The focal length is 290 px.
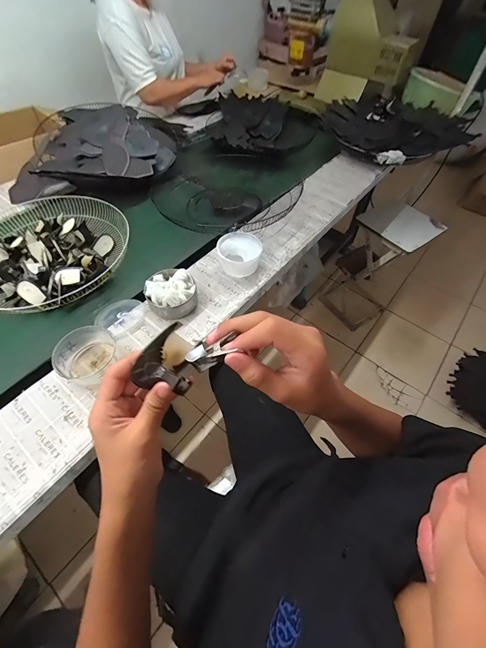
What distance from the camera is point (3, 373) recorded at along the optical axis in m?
0.660

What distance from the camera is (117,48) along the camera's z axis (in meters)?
1.178

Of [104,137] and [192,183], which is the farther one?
[192,183]

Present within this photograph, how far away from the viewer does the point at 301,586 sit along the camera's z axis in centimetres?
23.4

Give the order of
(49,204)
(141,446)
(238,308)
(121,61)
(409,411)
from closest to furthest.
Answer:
(141,446), (238,308), (49,204), (121,61), (409,411)

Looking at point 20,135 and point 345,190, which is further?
point 20,135

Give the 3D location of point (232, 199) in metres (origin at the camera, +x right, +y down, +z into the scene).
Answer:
(-0.034, -0.414, 0.963)

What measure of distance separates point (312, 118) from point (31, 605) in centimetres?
243.6

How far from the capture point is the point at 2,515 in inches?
18.44

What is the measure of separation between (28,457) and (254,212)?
844 millimetres

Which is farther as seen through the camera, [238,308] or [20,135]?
[20,135]

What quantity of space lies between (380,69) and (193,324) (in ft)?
5.241

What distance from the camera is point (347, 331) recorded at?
5.780ft

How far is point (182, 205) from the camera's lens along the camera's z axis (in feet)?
3.311

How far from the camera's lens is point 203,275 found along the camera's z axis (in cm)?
78.2

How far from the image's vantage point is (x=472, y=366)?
155.5 centimetres

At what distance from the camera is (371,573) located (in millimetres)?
194

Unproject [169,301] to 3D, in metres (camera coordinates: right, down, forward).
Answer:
(-0.167, -0.051, 0.650)

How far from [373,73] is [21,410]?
1946mm

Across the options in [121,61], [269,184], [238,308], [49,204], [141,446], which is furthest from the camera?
[121,61]

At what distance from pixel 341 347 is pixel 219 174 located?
1135mm

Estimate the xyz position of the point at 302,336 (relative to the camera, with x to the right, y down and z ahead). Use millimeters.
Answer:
(49, 11, 240)

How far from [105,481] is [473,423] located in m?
1.828
